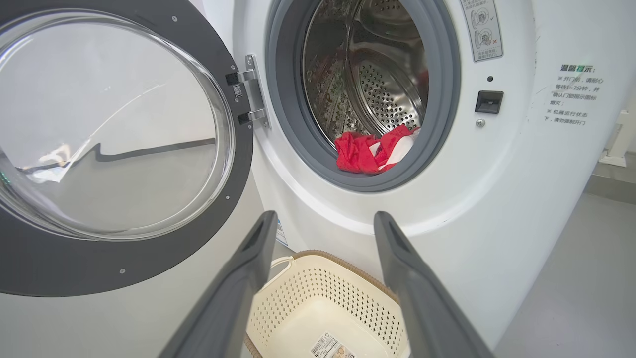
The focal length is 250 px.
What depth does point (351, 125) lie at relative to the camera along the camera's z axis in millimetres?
767

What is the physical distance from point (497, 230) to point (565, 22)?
0.210m

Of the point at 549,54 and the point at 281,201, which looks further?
the point at 281,201

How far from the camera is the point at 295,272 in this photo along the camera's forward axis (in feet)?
1.891

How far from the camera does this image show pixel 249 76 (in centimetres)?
47.8

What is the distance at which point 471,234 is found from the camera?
1.025ft

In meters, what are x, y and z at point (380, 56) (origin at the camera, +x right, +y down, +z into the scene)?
(0.173, -0.386, 0.653)

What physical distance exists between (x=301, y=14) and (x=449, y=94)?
292mm

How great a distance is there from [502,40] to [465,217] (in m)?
0.193

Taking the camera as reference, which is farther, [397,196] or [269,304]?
[269,304]

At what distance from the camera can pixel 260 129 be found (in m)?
0.558

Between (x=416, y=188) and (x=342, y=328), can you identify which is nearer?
(x=416, y=188)

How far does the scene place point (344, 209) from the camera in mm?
498

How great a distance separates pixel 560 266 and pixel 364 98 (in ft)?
2.340

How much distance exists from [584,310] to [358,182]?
0.602m

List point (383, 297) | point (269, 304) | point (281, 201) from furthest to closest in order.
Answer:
point (281, 201) > point (269, 304) > point (383, 297)

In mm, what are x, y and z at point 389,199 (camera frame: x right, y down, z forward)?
(121, -1, 405)

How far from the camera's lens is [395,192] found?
1.287 ft

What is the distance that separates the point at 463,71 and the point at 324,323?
552 millimetres

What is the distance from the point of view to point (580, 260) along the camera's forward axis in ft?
2.014

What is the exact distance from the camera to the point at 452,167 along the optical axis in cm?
30.9

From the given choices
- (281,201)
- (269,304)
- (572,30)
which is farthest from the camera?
(281,201)

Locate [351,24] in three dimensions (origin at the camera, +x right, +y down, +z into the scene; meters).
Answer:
(0.093, -0.478, 0.653)
